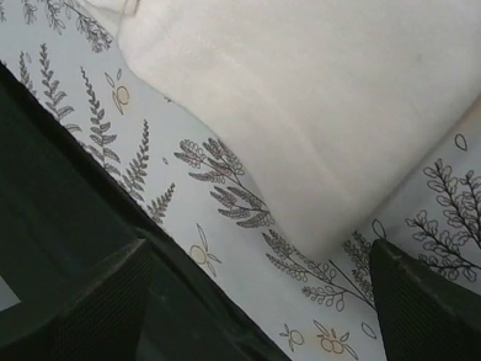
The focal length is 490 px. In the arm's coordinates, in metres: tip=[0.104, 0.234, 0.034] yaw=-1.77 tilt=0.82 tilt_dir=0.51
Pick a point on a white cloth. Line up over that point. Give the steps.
White cloth: pixel (329, 22)
Spot straight below the gripper: (292, 231)
Gap right in the picture ≈ 0.010 m
Gap up in the picture ≈ 0.067 m
Picture right, in the arm's axes = (cos(yaw), sin(yaw)) = (cos(-1.77), sin(-1.77)) = (-0.198, -0.980)
Picture up, in the arm's axes = (-sin(yaw), cos(yaw)) = (0.980, -0.198)
Move = gap right × picture right + gap up × picture up = 0.010 × (-0.198, -0.980) + 0.067 × (0.980, -0.198) = (0.064, -0.023) m
Goal = tip + move = (0.104, 0.234) + (0.064, -0.023) = (0.168, 0.211) m
Length of the move = √(0.064² + (-0.023)²) = 0.068 m
Already lined up (within 0.02 m)? 0.068 ≥ 0.02, so no
